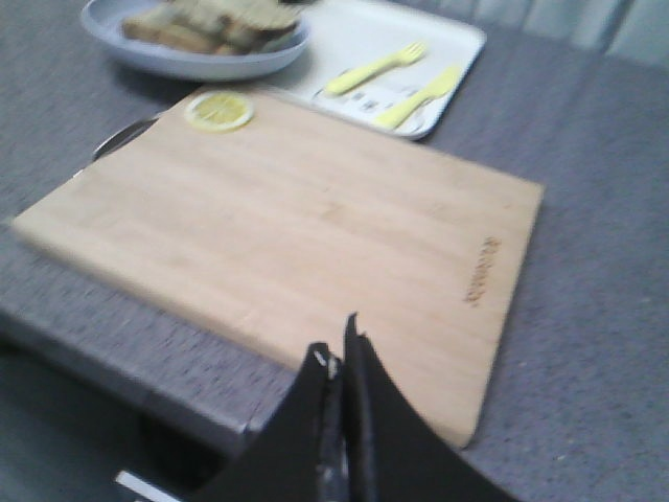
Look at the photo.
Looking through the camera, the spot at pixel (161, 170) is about 0.404 meters away.
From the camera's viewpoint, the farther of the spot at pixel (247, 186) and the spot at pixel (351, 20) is the spot at pixel (351, 20).
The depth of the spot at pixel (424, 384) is 0.291 meters.
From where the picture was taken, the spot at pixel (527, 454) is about 0.284 meters away.
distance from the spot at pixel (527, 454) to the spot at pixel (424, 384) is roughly 0.066 meters
